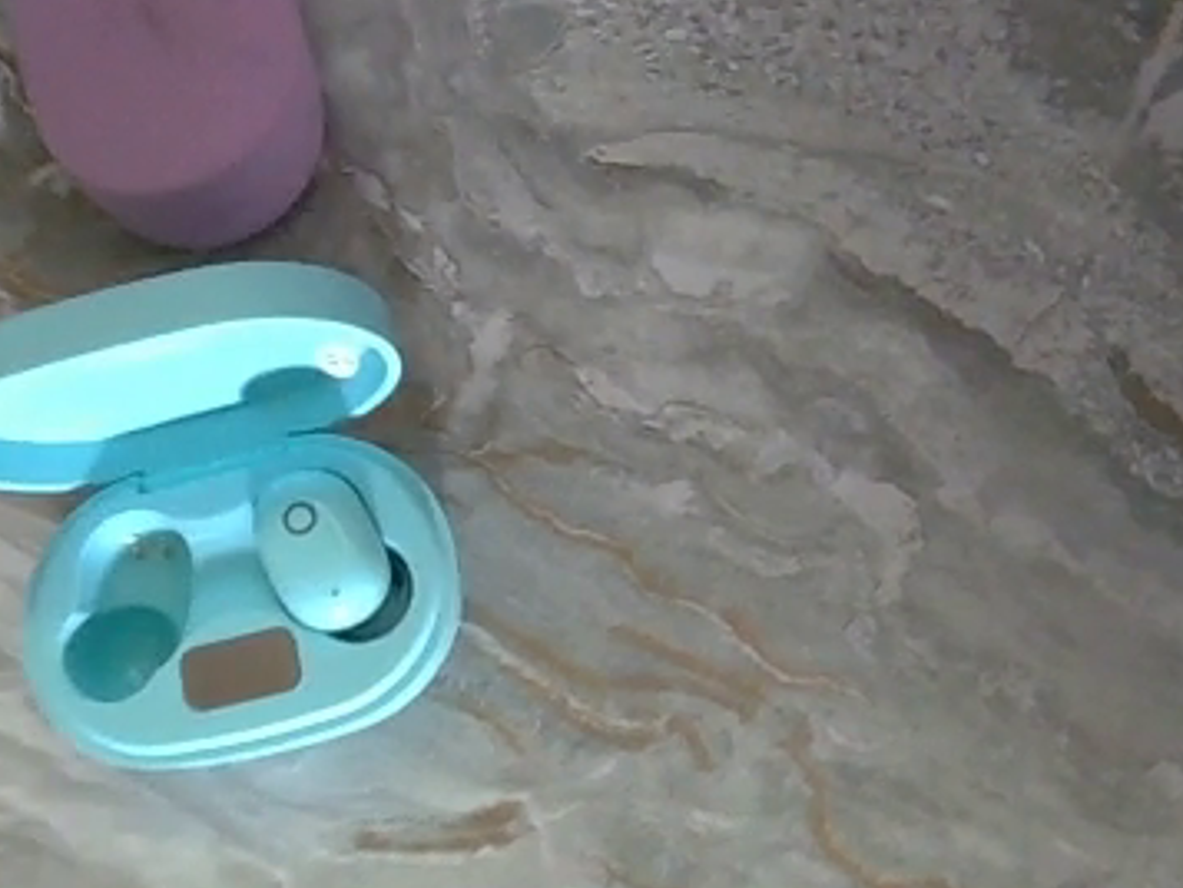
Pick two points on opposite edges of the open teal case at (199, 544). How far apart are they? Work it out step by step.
Physical span ≈ 6.1 cm
Opposite edges: (122, 287), (264, 756)
Span in the image = √((264 - 122)² + (756 - 287)²) = 490 px
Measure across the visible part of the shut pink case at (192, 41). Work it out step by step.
Physical span ≈ 4.1 cm
Opposite edges: (27, 96), (301, 5)
Span in the image = √((301 - 27)² + (96 - 5)²) = 289 px
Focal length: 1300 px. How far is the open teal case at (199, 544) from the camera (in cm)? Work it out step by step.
Distance from the camera = focal length × physical span / span in the image = 1300 × 6.1 / 490 = 16.2 cm
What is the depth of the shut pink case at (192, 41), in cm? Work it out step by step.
Distance from the camera = focal length × physical span / span in the image = 1300 × 4.1 / 289 = 18.4 cm
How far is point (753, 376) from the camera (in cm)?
18.6
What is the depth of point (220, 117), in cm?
17.9
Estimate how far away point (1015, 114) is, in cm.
19.0
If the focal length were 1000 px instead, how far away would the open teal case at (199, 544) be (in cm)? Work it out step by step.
Distance from the camera = focal length × physical span / span in the image = 1000 × 6.1 / 490 = 12.4 cm
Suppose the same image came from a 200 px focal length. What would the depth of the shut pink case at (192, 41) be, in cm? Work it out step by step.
Distance from the camera = focal length × physical span / span in the image = 200 × 4.1 / 289 = 2.8 cm
